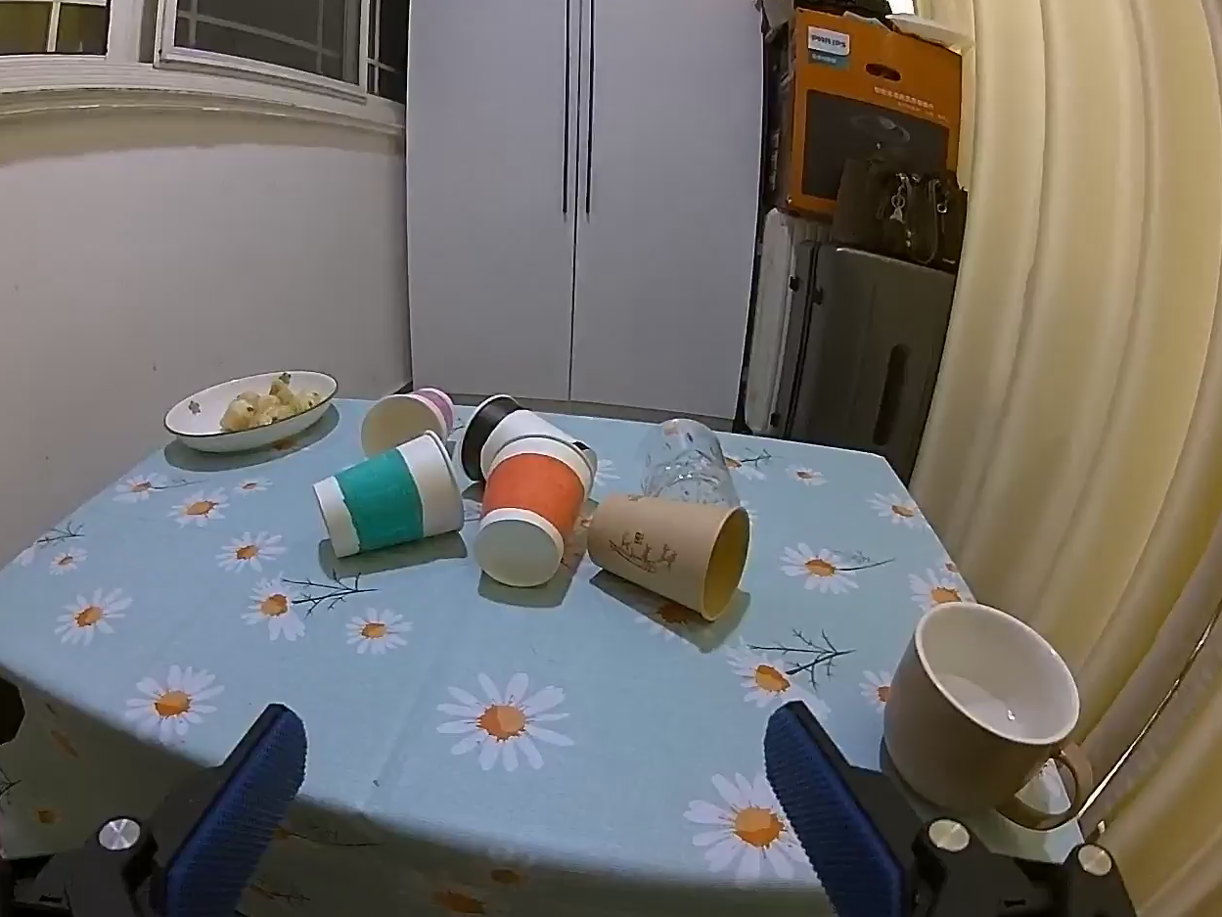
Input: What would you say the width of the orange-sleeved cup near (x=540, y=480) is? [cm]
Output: I'd say 6.0 cm.
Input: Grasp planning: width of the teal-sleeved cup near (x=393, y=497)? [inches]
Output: I'd put it at 2.4 in.
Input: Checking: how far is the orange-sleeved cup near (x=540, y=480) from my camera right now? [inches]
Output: I'd estimate 15.0 in.
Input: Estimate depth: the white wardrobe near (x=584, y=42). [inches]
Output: I'd say 46.8 in.
